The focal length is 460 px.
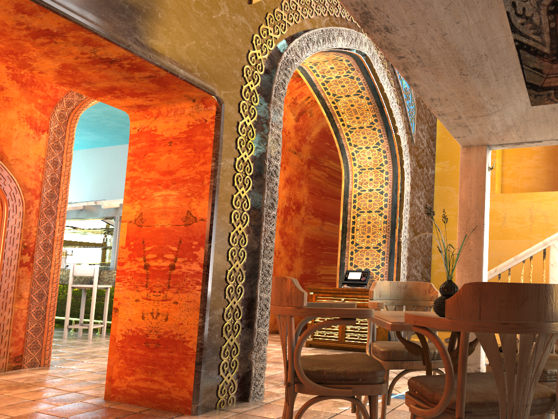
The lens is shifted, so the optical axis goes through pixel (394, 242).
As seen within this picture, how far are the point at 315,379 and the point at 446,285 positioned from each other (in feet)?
3.24

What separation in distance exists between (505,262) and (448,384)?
5.96 meters

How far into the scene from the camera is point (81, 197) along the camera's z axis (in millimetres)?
12178

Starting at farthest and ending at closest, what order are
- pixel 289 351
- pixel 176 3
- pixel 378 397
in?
1. pixel 378 397
2. pixel 176 3
3. pixel 289 351

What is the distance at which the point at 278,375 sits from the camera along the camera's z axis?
18.4 feet

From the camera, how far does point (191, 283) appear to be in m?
4.02

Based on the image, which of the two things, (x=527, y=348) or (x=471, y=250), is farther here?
(x=471, y=250)

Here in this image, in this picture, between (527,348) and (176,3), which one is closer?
(527,348)

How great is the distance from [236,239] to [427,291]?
6.00 feet

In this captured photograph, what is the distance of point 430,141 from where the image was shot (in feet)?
32.0

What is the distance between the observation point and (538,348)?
2019 mm

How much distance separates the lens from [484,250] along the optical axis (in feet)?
14.0

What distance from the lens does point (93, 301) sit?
27.1 ft

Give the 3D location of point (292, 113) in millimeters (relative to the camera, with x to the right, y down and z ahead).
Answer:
(-2205, -2835, 10207)

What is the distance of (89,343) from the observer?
775 cm

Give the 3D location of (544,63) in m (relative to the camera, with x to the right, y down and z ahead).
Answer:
(0.95, -1.13, 2.93)

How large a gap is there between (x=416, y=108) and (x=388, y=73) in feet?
4.76

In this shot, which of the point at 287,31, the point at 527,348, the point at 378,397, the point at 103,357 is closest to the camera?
the point at 527,348

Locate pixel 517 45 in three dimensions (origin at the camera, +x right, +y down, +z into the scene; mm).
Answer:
(720, -1156, 2717)

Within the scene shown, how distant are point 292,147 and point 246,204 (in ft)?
21.5

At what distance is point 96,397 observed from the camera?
436 cm

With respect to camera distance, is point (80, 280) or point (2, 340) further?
point (80, 280)

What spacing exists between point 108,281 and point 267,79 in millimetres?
6574
